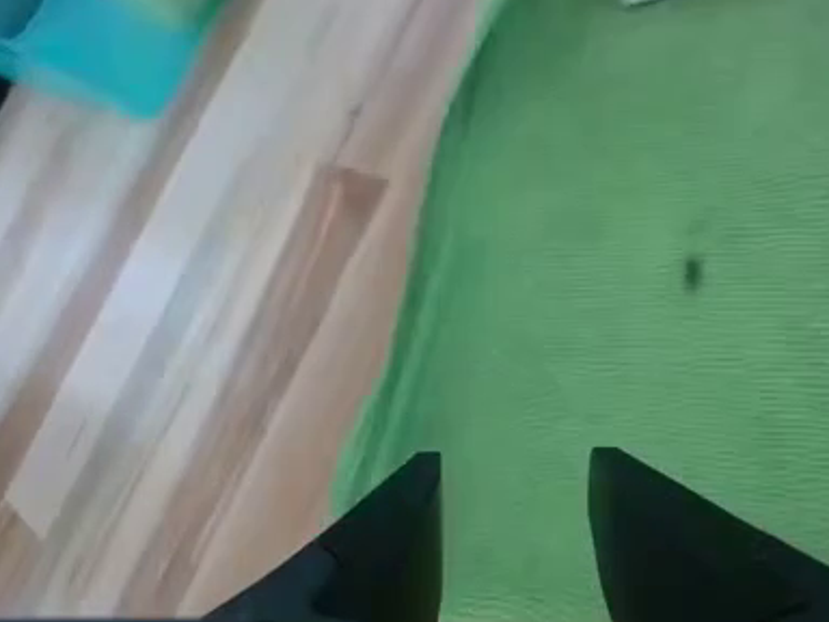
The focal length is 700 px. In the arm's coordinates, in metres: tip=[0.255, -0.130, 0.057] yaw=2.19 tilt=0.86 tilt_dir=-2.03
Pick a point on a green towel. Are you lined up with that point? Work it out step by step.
Green towel: at (735, 286)
Going straight down, the gripper lands at: (622, 531)
Error right in the image ≈ 0.032 m
Error up in the image ≈ 0.054 m
Image right, in the arm's axes = (cos(yaw), sin(yaw)) = (cos(2.19), sin(2.19)) = (-0.580, 0.814)
Image up, in the arm's axes = (-sin(yaw), cos(yaw)) = (-0.814, -0.580)
Move = error right × image right + error up × image up = 0.032 × (-0.580, 0.814) + 0.054 × (-0.814, -0.580) = (-0.063, -0.005) m
Goal = tip + move = (0.255, -0.130) + (-0.063, -0.005) = (0.192, -0.135) m
Distance to move = √((-0.063)² + (-0.005)²) = 0.063 m
Lined up (within 0.02 m)? 0.063 ≥ 0.02, so no
